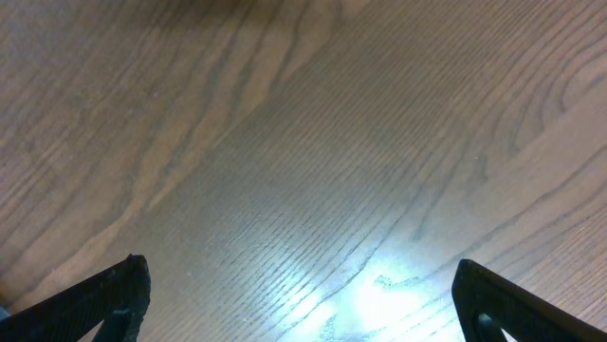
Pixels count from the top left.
Tell me which of the surface at (47, 35) and the surface at (478, 261) is more distant from the lens. Tell me briefly. I'd go with the surface at (478, 261).
Which is at less depth: the surface at (448, 32) or the surface at (538, 259)? Tell me briefly. Pretty sure it's the surface at (448, 32).
At what distance from the camera does the surface at (139, 132) appear? Tell me briefly. About 24.5 cm from the camera.
how far apart the surface at (138, 57) and the surface at (448, 32)
Tell me briefly. About 24.4 cm apart.
Work out how far the surface at (31, 233) is from the camera's viewpoint. Tell me briefly. The depth is 25.3 cm.
Measure the surface at (478, 261) to the surface at (538, 259), straight line. Tell me briefly. Roughly 5.7 cm.
